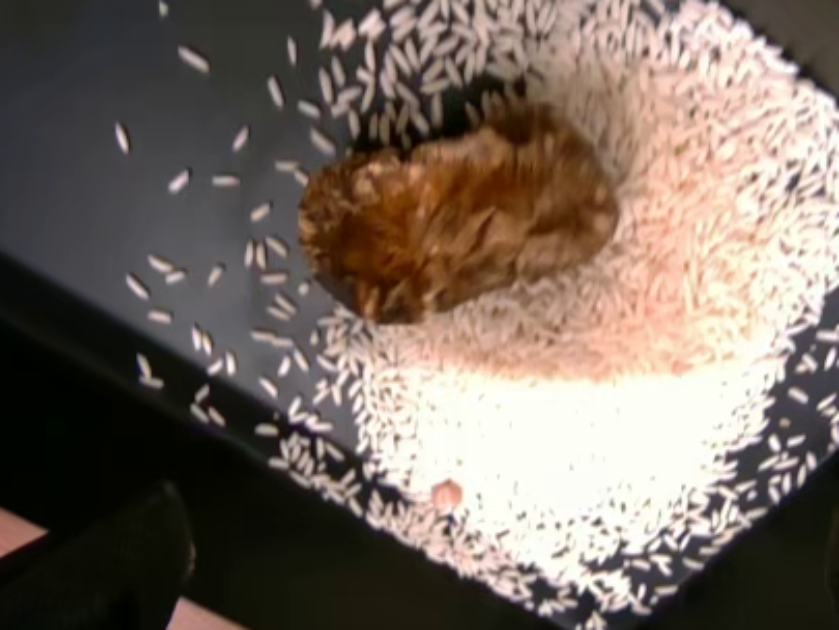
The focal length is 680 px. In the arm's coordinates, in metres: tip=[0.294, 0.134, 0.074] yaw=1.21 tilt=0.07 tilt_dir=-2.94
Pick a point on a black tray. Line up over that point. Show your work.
Black tray: at (34, 59)
Spot straight below the gripper: (519, 303)
Offset right in the picture ≈ -0.108 m
Offset up in the picture ≈ 0.055 m
Picture right, in the arm's axes = (cos(yaw), sin(yaw)) = (cos(1.21), sin(1.21)) = (0.353, 0.936)
Picture up, in the arm's axes = (-sin(yaw), cos(yaw)) = (-0.936, 0.353)
Move = offset right · picture right + offset up · picture up = -0.108 · (0.353, 0.936) + 0.055 · (-0.936, 0.353) = (-0.090, -0.082) m
Target = tip + move = (0.294, 0.134) + (-0.090, -0.082) = (0.204, 0.052) m
Length of the move = √((-0.090)² + (-0.082)²) = 0.122 m
Lined up before the move (within 0.02 m)? 0.122 ≥ 0.02, so no
